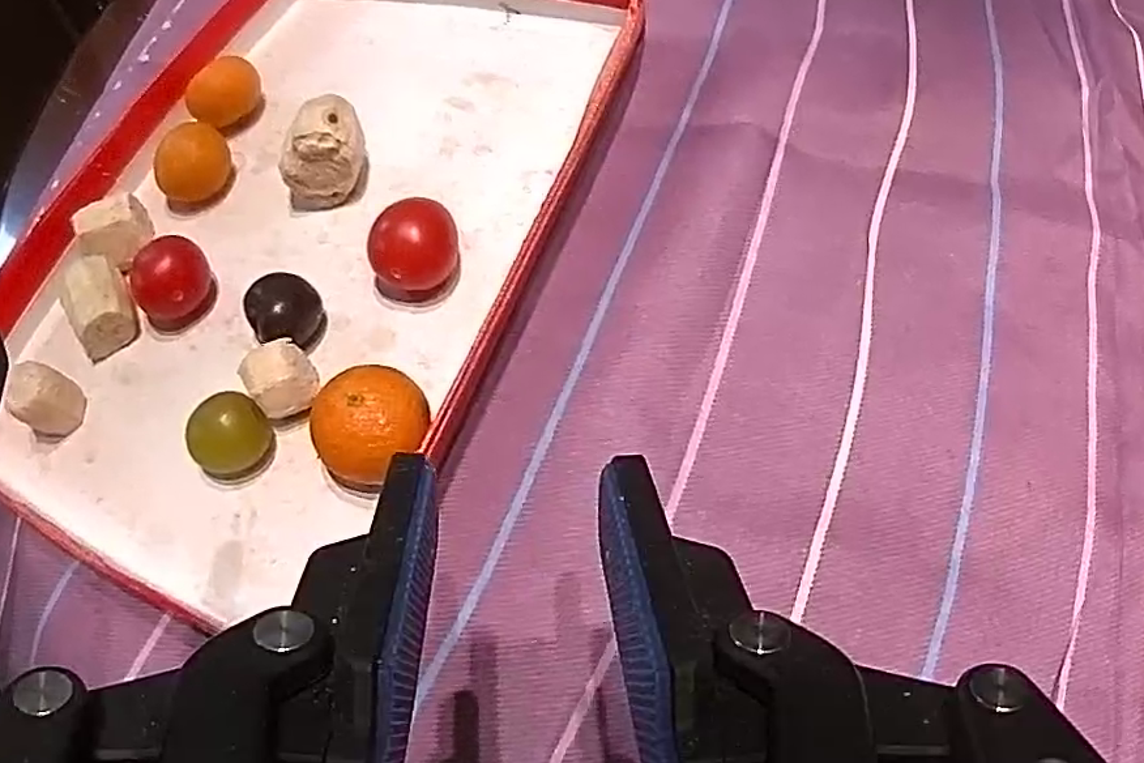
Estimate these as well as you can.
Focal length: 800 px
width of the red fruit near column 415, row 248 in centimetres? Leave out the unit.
3.1
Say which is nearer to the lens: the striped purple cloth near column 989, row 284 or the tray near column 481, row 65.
striped purple cloth
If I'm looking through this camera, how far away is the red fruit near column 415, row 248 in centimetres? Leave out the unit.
26.3
